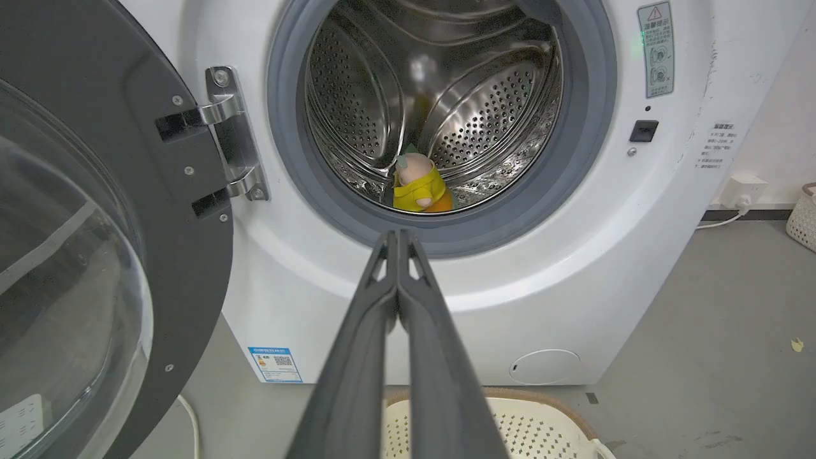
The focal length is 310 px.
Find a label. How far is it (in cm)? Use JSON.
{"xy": [664, 37], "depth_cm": 25.8}
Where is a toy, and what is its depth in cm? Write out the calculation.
Location: (421, 190)
Endpoints: (394, 177), (442, 179)
Size in the image = sqrt((442 - 394)**2 + (179 - 177)**2) = 48 px
True size ~ 8.4 cm
Depth = focal length * true size / size in the image = 310 * 8.4 / 48 = 54.2 cm
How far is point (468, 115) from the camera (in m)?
0.68
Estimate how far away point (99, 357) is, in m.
0.25
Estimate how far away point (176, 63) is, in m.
0.27
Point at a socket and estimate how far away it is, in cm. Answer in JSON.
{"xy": [746, 185], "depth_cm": 86.2}
